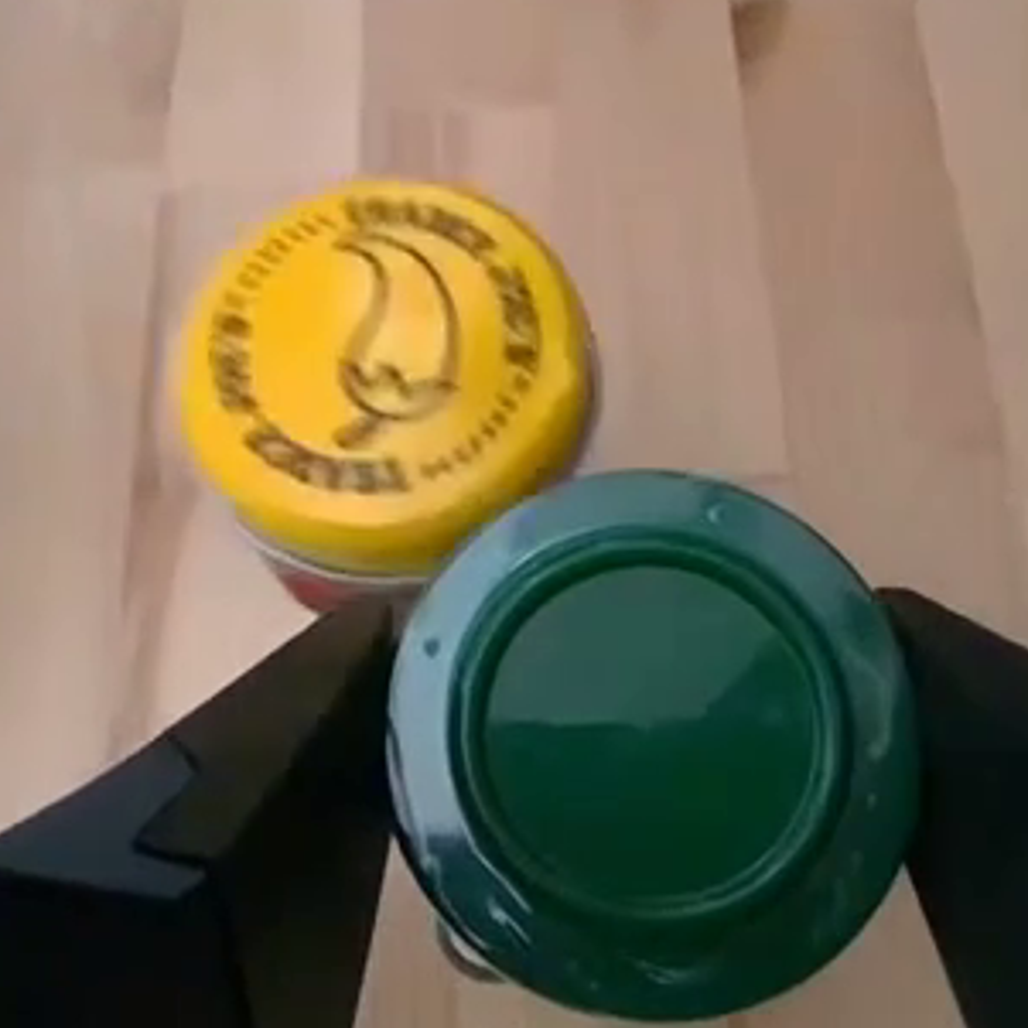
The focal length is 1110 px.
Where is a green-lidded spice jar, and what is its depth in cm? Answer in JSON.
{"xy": [654, 735], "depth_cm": 8.9}
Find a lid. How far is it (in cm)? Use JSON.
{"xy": [438, 862], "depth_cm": 8.8}
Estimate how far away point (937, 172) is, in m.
0.26
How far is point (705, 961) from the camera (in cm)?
8.5
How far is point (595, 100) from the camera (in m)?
0.27
